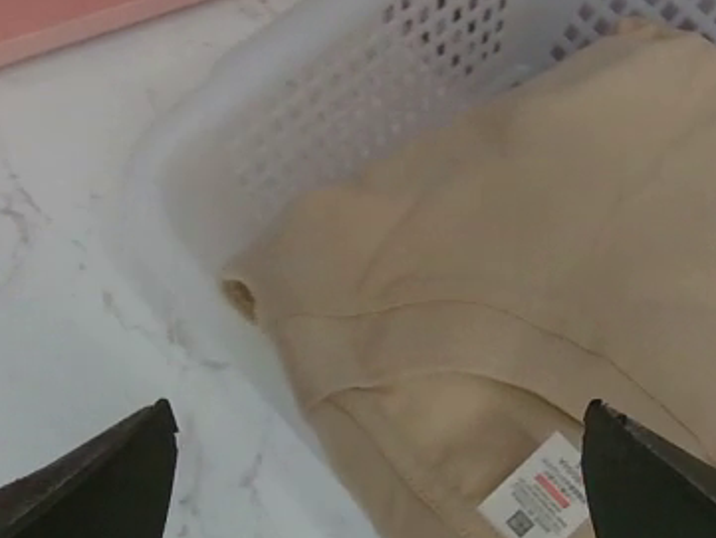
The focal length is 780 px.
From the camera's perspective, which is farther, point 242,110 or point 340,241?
point 242,110

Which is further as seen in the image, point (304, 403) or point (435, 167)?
point (435, 167)

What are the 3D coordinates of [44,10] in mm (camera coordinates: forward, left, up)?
(373, 146, 120)

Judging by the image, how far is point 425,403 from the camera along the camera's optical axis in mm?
240

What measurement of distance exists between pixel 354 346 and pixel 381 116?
151 mm

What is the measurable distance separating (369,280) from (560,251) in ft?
0.234

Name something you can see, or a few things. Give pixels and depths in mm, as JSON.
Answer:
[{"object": "white tag", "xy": [540, 493], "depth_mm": 226}, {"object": "beige shirt", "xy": [687, 239], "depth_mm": 290}, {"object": "beige t-shirt", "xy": [647, 278], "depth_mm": 279}, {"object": "white basket", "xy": [407, 30], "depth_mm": 333}]

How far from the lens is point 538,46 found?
396 millimetres

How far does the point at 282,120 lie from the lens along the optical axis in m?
0.309

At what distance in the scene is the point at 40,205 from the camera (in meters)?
0.372

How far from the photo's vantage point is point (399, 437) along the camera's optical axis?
233 mm

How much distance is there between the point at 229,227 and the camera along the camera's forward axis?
323mm

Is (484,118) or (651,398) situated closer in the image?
(651,398)

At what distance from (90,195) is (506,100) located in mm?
201

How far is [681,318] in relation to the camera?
27.5cm

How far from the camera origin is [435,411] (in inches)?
9.39

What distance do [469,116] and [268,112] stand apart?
77mm

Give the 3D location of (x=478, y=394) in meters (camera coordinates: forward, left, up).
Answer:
(0.243, -0.039, -0.040)
